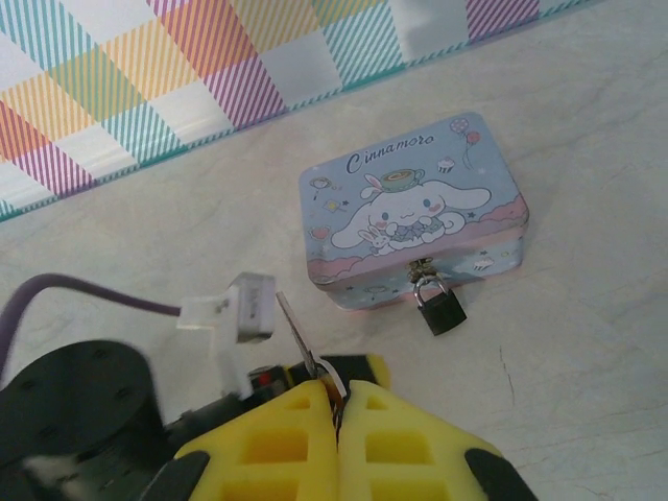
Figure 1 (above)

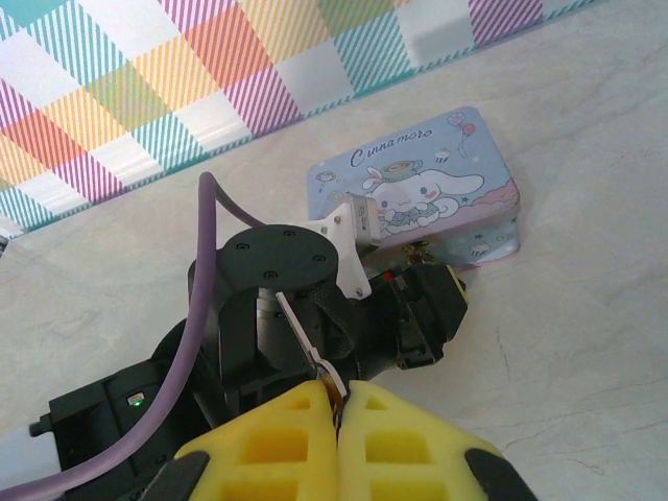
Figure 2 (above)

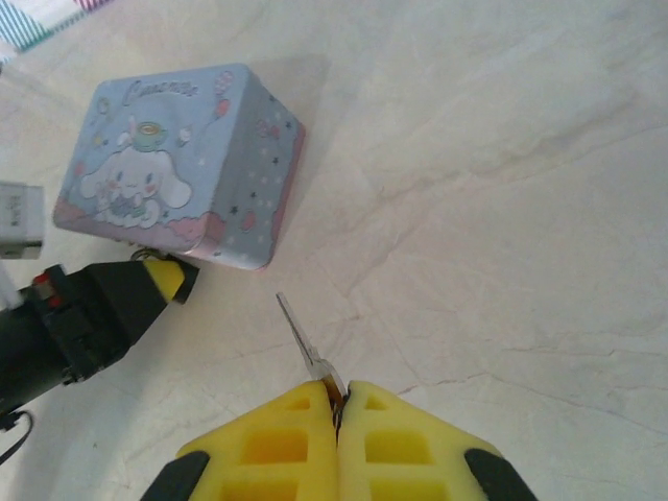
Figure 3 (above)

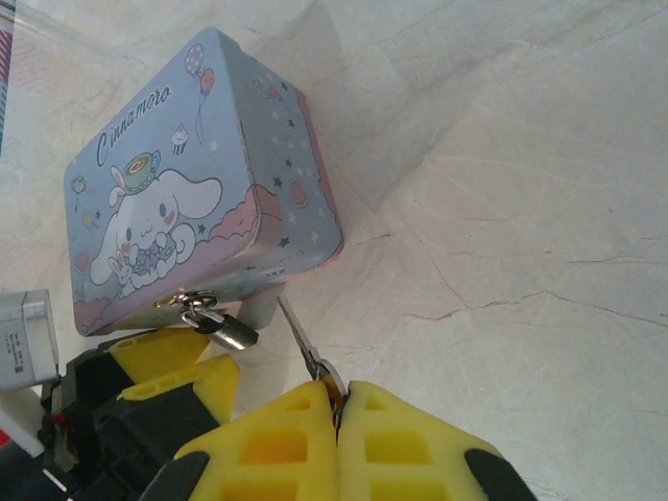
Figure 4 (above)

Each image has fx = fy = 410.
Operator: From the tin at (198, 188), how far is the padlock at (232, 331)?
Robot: about 3.9 inches
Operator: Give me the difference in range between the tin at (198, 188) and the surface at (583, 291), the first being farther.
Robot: about 1.2 inches
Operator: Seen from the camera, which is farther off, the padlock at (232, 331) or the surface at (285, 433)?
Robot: the padlock at (232, 331)
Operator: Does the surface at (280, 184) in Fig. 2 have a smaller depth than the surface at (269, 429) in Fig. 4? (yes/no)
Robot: no
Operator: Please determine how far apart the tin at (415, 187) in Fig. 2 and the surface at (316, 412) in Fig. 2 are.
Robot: about 11.8 inches
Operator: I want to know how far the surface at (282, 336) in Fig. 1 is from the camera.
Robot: about 15.8 inches
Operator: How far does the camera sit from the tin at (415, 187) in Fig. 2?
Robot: about 13.9 inches
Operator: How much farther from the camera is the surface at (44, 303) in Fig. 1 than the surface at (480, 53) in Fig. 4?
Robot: 13.6 inches
